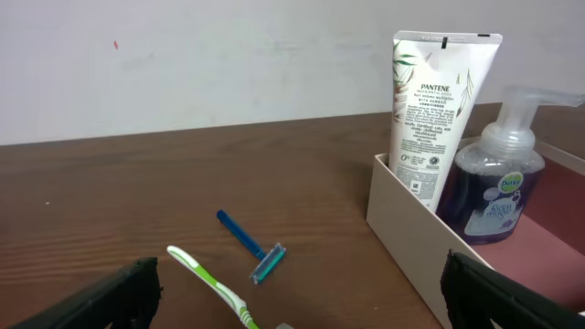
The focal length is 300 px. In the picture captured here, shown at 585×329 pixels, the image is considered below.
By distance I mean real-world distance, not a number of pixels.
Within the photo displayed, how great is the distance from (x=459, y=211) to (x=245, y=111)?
16.80 inches

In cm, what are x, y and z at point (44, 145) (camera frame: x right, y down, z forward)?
(-47.1, -3.6, 54.9)

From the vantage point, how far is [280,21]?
519 millimetres

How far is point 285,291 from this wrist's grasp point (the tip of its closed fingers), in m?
0.20

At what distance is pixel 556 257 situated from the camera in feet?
1.00

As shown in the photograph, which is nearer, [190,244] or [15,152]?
[190,244]

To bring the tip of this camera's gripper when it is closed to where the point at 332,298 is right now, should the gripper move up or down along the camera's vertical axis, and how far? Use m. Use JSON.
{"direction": "down", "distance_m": 0.089}

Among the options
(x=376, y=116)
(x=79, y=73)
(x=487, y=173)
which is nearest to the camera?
(x=487, y=173)

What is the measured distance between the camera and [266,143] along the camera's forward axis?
0.54m

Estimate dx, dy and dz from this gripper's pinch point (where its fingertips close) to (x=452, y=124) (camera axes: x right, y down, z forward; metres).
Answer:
(0.129, -0.067, 0.146)

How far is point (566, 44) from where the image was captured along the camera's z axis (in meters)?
0.63

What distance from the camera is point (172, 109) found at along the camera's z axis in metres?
0.57

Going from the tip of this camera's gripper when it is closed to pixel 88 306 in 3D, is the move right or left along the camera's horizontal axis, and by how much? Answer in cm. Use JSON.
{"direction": "left", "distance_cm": 4.4}

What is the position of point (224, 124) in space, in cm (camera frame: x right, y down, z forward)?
(-14.5, -8.2, 60.3)

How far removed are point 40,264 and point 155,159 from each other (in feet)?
0.72

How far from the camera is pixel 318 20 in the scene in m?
0.53

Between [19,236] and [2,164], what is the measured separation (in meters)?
0.23

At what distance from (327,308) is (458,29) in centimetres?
58.0

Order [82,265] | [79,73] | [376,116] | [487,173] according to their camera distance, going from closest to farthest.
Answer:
[487,173] < [82,265] < [79,73] < [376,116]

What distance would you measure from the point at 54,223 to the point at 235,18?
1.328ft

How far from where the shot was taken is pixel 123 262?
313 mm

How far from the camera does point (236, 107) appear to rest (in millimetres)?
588

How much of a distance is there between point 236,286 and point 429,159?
0.704 feet

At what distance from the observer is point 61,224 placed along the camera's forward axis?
0.36 metres

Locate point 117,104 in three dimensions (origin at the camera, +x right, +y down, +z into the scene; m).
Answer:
(-0.332, -0.113, 0.549)

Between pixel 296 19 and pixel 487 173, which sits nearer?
pixel 487 173

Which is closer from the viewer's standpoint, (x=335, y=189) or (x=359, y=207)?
(x=359, y=207)
